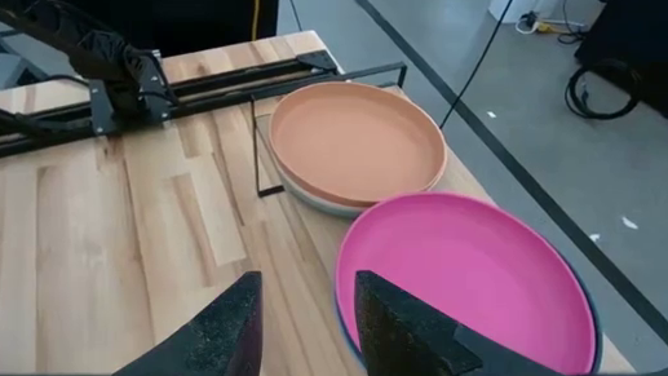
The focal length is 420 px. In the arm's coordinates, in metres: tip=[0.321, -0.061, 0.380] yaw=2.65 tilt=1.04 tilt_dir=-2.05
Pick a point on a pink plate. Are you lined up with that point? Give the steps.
Pink plate: pixel (464, 283)
Going straight down, the gripper lands: below the image
Gap right in the image: about 0.143 m
Gap up in the image: about 0.120 m
Image right, in the arm's axes = (cos(yaw), sin(yaw)) = (cos(2.65), sin(2.65)) = (-0.882, 0.472)
Image up, in the arm's axes = (-sin(yaw), cos(yaw)) = (-0.472, -0.882)
Move = gap right * image right + gap up * image up = 0.143 * (-0.882, 0.472) + 0.120 * (-0.472, -0.882) = (-0.183, -0.038) m
Target = tip + move = (0.321, -0.061) + (-0.183, -0.038) = (0.138, -0.099) m
Length of the move = sqrt((-0.183)^2 + (-0.038)^2) = 0.187 m
Lined up (within 0.02 m)? 0.187 >= 0.02, so no
